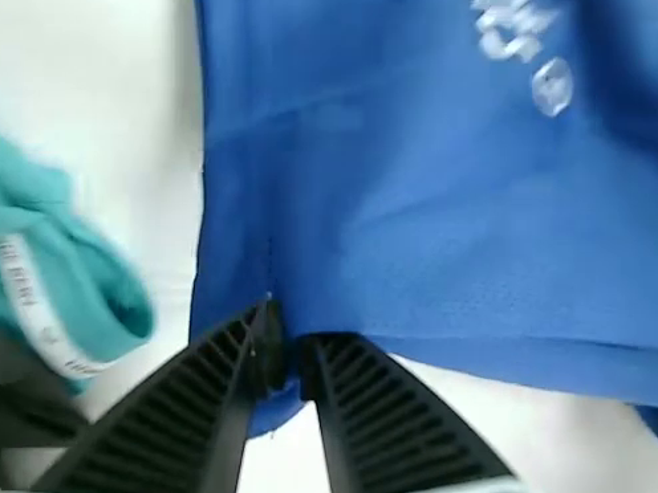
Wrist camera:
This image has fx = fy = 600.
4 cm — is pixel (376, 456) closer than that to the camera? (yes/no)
No.
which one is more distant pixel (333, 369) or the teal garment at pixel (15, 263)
The teal garment at pixel (15, 263).
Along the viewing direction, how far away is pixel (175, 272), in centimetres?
20.1 cm.
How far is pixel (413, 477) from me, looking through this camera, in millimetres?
85 mm.
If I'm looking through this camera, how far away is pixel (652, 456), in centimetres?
22.5 cm.
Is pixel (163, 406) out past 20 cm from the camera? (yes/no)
No.
